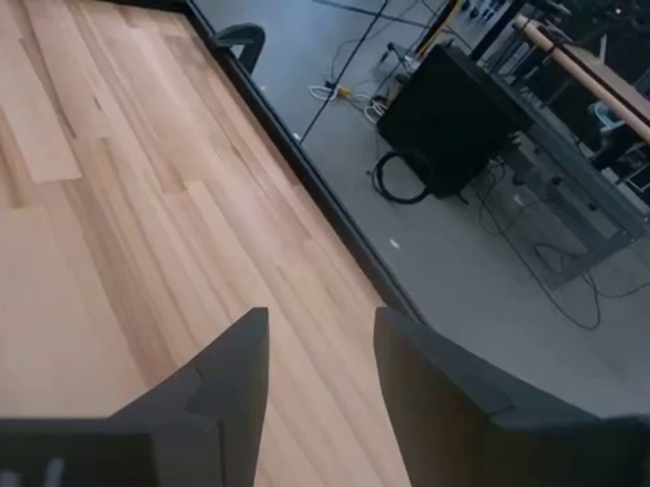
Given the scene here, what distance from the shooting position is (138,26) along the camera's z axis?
1.895ft

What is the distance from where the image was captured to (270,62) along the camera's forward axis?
2479mm

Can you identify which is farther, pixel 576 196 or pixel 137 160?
pixel 576 196

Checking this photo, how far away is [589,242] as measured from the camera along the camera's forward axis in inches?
103.60

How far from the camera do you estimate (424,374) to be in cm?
7.9

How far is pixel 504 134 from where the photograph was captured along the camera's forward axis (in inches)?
86.13

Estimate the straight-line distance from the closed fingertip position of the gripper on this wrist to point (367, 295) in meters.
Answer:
0.39

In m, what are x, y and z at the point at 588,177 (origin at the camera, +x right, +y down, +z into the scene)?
(1.308, -0.328, 2.309)

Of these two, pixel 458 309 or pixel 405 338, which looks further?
pixel 458 309

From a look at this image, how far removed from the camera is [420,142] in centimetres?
243.2

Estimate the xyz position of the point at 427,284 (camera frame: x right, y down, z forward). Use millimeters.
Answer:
(441, 181, 1972)

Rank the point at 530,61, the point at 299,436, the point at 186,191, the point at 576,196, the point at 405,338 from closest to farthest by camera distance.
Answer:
the point at 405,338
the point at 299,436
the point at 186,191
the point at 530,61
the point at 576,196

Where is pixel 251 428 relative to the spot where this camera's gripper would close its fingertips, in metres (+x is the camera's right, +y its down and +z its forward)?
(-0.014, 0.014, -0.032)

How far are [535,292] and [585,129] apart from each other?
2.958 ft

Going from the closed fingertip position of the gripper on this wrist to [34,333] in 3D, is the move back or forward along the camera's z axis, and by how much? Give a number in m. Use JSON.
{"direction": "forward", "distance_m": 0.182}

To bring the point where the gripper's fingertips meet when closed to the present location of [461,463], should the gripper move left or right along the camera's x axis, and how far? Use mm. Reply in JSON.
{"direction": "right", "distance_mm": 20}

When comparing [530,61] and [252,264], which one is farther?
[530,61]

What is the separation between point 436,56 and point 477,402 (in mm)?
2435

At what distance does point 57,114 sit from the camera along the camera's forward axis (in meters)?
0.41

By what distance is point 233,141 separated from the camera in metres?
0.53

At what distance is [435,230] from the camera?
227.0cm

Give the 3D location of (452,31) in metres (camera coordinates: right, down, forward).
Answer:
(0.861, -1.441, 3.068)

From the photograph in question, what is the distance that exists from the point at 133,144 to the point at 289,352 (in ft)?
0.88

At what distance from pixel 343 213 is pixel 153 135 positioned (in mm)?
234

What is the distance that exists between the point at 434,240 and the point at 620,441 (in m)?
2.23

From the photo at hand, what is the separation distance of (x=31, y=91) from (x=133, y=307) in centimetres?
26.0

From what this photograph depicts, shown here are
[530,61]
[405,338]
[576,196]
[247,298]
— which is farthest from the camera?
[576,196]
